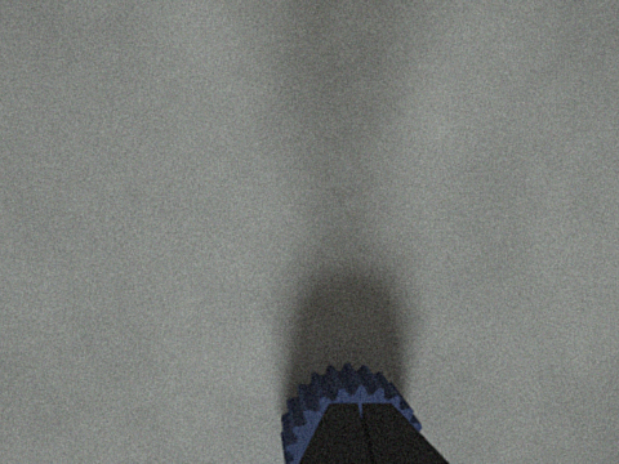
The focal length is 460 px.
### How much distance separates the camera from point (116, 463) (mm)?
124 millimetres

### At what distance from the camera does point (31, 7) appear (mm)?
112 millimetres

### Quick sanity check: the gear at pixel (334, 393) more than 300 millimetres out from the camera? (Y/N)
N

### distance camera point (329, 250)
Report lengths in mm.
127 millimetres

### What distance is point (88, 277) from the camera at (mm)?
119 millimetres

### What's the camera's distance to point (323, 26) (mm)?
122 millimetres

